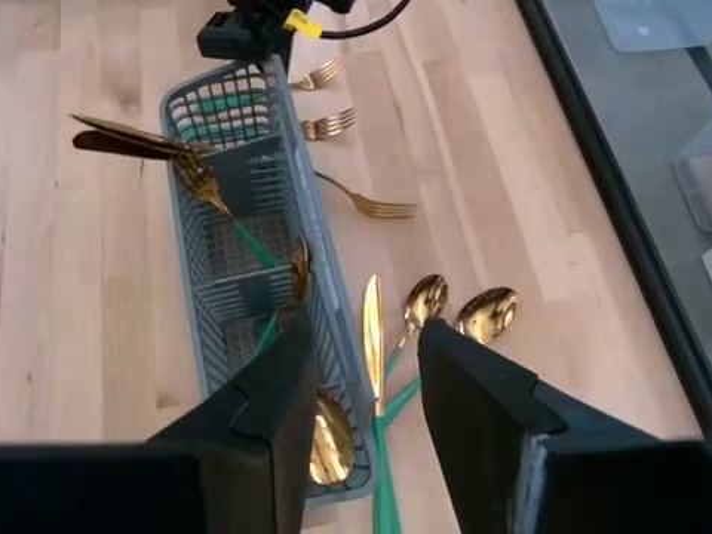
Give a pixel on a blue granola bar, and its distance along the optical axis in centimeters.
not in this picture

